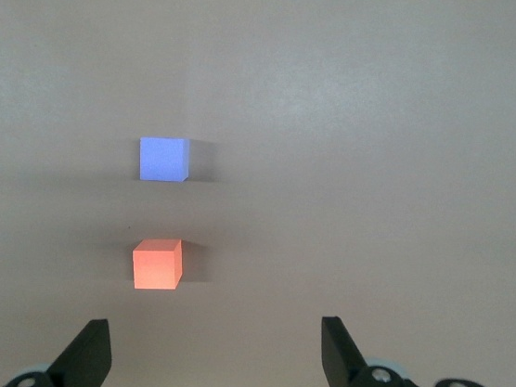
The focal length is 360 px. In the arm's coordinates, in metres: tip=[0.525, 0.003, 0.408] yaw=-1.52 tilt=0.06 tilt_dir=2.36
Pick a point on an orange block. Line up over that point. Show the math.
Orange block: pixel (158, 264)
Spot straight below the gripper: (242, 190)
Error right in the picture ≈ -0.125 m
Error up in the picture ≈ -0.103 m
Picture right, in the arm's axes = (cos(yaw), sin(yaw)) = (cos(-1.52), sin(-1.52)) = (0.051, -0.999)
Picture up, in the arm's axes = (-sin(yaw), cos(yaw)) = (0.999, 0.051)
Move = error right × picture right + error up × picture up = -0.125 × (0.051, -0.999) + (-0.103) × (0.999, 0.051) = (-0.109, 0.120) m
Target = tip + move = (0.525, 0.003) + (-0.109, 0.120) = (0.416, 0.123) m
Distance to move = √((-0.109)² + 0.120²) = 0.162 m
Already lined up (within 0.02 m)? 0.162 ≥ 0.02, so no
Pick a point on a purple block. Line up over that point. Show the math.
Purple block: pixel (164, 159)
Spot straight below the gripper: (242, 190)
Error right in the picture ≈ -0.106 m
Error up in the picture ≈ 0.054 m
Picture right, in the arm's axes = (cos(yaw), sin(yaw)) = (cos(-1.52), sin(-1.52)) = (0.051, -0.999)
Picture up, in the arm's axes = (-sin(yaw), cos(yaw)) = (0.999, 0.051)
Move = error right × picture right + error up × picture up = -0.106 × (0.051, -0.999) + 0.054 × (0.999, 0.051) = (0.049, 0.109) m
Target = tip + move = (0.525, 0.003) + (0.049, 0.109) = (0.574, 0.112) m
Distance to move = √(0.049² + 0.109²) = 0.120 m
Already lined up (within 0.02 m)? 0.120 ≥ 0.02, so no
